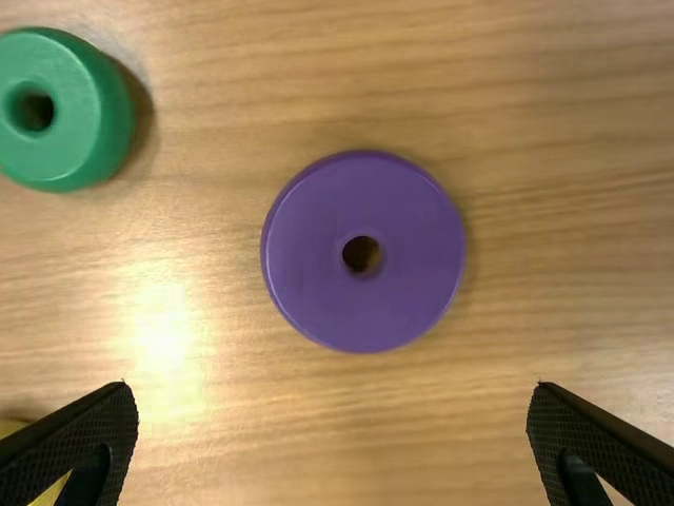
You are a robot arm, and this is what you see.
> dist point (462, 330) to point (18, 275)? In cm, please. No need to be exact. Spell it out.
Nineteen centimetres
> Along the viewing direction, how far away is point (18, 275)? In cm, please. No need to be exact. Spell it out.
Seventeen centimetres
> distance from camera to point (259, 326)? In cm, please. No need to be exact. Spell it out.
Eighteen centimetres
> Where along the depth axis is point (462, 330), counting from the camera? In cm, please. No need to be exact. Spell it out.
Eighteen centimetres
